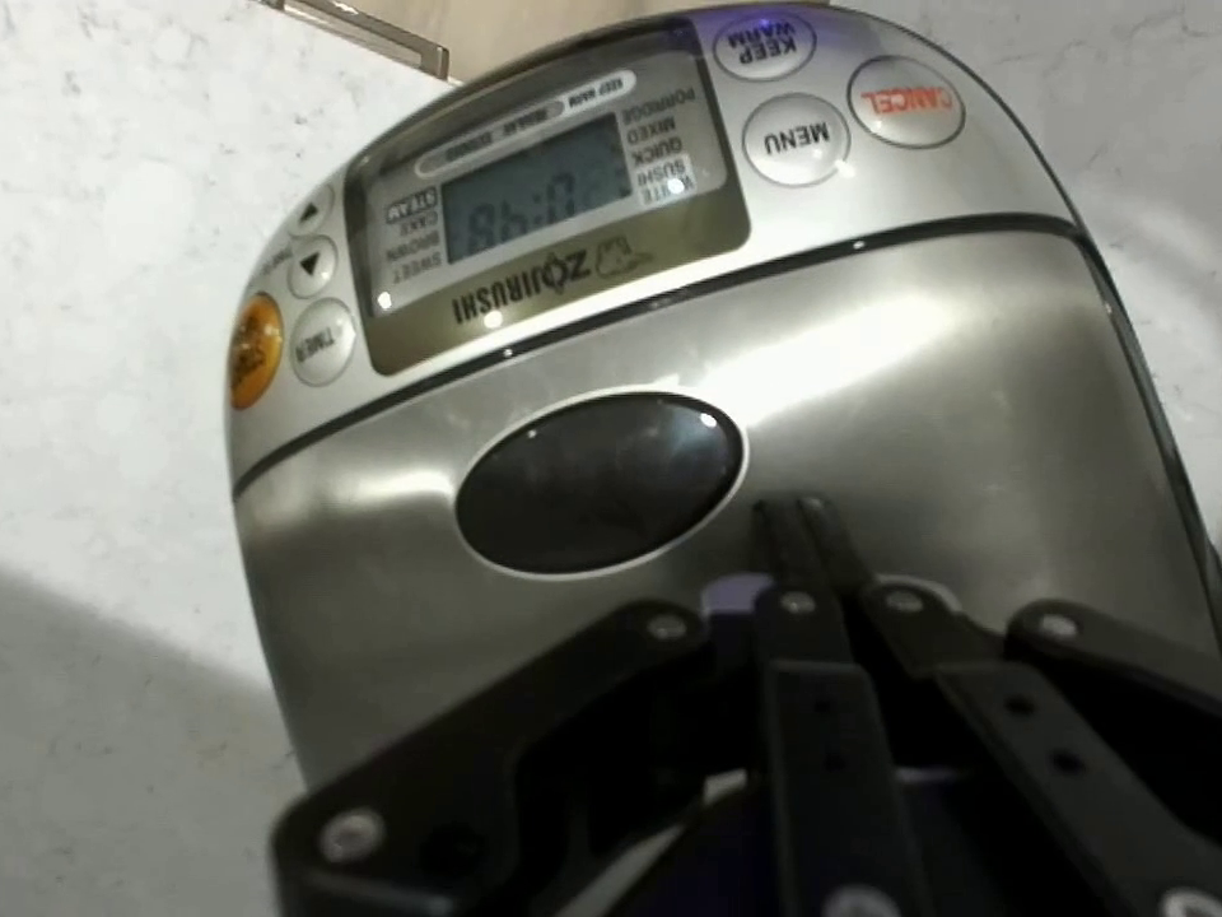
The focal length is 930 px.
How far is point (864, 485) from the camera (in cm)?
17.0
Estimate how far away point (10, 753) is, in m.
0.482
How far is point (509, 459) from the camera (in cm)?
18.2
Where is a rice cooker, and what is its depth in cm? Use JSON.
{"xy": [693, 282], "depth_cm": 17.7}
